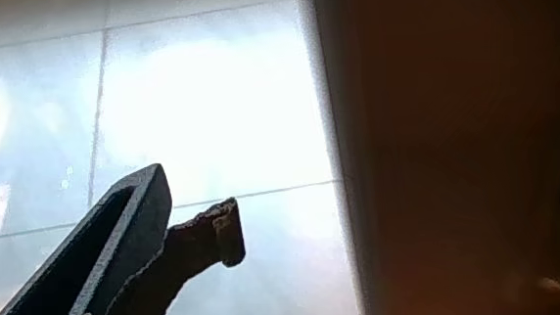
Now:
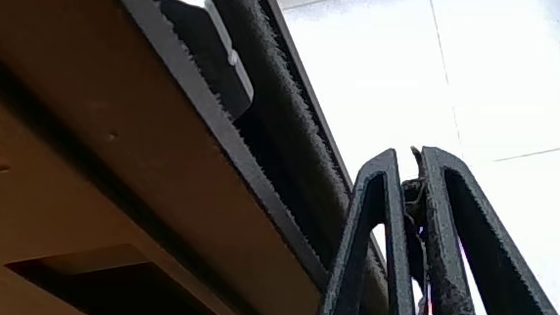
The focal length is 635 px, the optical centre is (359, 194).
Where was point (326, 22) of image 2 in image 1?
[194, 31]
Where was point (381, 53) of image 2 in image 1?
[249, 63]
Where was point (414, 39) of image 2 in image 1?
[282, 51]
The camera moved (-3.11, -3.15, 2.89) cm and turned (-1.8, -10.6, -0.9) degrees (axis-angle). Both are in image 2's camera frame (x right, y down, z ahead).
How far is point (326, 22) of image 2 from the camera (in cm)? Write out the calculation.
Match in image 1: (194, 31)
Lens distortion: small
Without the rotation = (194, 31) rotated by (1.8, 10.6, 0.9) degrees = (317, 13)
Shift in x = 317 − 326 = -9 px, too small to triangulate
Estimated depth ≈ 176.9 cm
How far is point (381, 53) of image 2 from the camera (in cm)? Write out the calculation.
Match in image 1: (249, 63)
Lens distortion: small
Without the rotation = (249, 63) rotated by (1.8, 10.6, 0.9) degrees = (369, 43)
Shift in x = 369 − 381 = -12 px
Pixels from centre = 369 − 359 = 10 px
Depth = (focal length × move right − pixels from centre × move ahead) / shift = (635 × (-3.11) − 10 × 2.89) / (-12) = (-1974.85 − 28.9) / (-12) = -2003.75 / (-12) = 167.0 cm
